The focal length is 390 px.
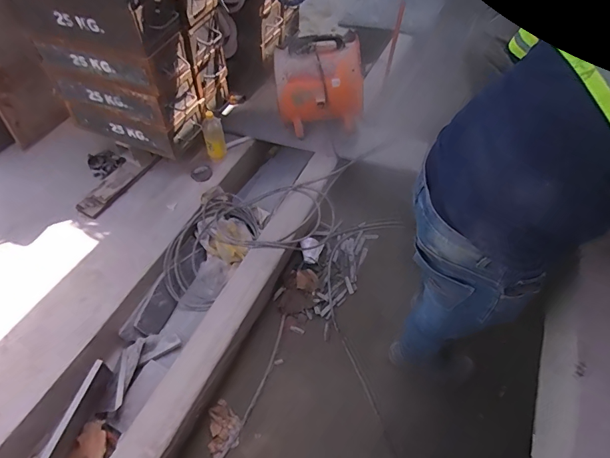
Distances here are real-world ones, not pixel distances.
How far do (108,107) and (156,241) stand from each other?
0.576 metres

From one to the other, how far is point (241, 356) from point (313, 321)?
0.310m

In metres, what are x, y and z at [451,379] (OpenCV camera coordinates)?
(0.512, 0.526, 1.359)

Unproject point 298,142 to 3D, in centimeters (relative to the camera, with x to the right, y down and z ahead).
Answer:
(-3.2, -40.6, 182.8)

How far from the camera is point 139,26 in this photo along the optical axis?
1.198 meters

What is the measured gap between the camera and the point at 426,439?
1.277 meters

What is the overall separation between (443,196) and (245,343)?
3.350ft

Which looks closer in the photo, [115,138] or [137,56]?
[137,56]

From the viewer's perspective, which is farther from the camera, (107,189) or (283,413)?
(107,189)

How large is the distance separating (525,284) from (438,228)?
18.8 cm

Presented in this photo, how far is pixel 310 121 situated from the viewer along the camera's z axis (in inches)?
69.51

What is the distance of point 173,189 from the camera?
1738 mm

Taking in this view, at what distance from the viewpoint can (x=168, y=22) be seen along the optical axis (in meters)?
1.319

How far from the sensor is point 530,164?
57.0 cm

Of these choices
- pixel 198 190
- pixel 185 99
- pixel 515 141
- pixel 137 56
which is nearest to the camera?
pixel 515 141

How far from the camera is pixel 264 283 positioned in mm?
1401

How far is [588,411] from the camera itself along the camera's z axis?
24.48 inches

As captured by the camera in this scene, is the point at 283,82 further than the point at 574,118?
Yes

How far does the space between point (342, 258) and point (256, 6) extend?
1239 millimetres

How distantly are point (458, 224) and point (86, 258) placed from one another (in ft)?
4.519

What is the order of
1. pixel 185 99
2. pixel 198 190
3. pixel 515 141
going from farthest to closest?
1. pixel 198 190
2. pixel 185 99
3. pixel 515 141

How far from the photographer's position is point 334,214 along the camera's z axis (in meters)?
1.832

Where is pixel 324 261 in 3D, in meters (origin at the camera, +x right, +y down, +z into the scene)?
(0.086, 0.140, 1.679)
